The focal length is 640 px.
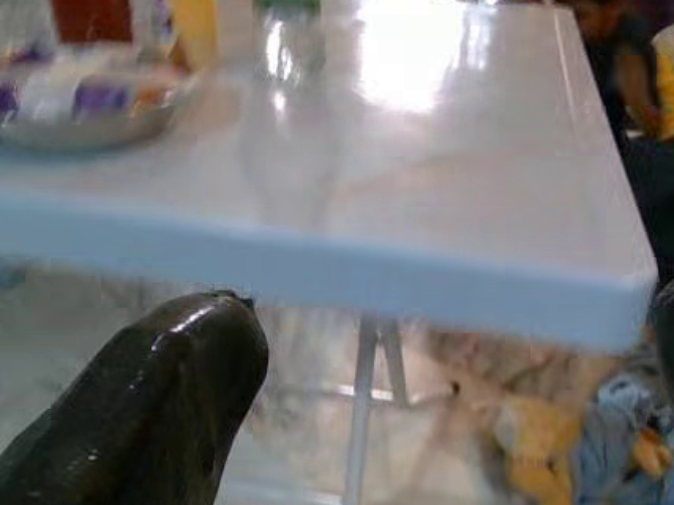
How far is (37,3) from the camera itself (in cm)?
57.5

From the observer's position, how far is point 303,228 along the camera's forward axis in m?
0.308

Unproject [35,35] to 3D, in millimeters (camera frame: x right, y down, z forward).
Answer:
(-256, -185, 581)

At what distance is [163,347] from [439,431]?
1.115 m

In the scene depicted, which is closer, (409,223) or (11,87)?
(409,223)

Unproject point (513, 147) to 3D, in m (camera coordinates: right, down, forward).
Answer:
(0.114, -0.067, 0.403)

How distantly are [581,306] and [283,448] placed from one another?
0.926 metres

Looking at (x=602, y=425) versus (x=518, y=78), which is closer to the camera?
(x=518, y=78)

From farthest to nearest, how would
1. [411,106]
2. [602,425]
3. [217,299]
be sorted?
[602,425] > [411,106] > [217,299]

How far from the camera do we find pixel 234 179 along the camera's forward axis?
35.9 cm

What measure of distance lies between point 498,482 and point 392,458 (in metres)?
0.183

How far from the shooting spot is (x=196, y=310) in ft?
0.288

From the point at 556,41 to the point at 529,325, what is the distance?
504 mm

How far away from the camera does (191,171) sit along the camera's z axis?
36.7 cm

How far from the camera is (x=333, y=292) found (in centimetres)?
29.9

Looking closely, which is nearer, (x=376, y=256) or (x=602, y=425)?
(x=376, y=256)

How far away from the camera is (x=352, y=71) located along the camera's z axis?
21.58 inches

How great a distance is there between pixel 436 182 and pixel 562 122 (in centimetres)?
14.9

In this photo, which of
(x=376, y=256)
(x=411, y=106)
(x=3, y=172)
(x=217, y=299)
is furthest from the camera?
(x=411, y=106)

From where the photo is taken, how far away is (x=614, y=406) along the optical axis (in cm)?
102.0

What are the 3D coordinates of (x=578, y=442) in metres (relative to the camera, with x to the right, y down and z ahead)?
(0.380, 0.299, 0.961)

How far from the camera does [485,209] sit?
0.325m

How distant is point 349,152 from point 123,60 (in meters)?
0.159
